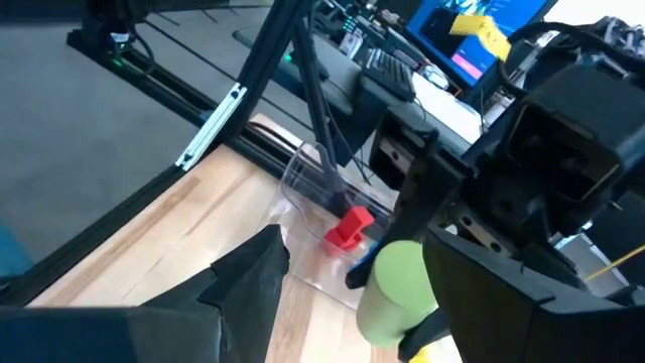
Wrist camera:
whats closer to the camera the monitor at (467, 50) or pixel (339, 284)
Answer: Pixel (339, 284).
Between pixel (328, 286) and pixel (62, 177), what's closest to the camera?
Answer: Pixel (328, 286).
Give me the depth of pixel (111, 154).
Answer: 1441 millimeters.
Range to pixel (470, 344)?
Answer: 81 millimeters.
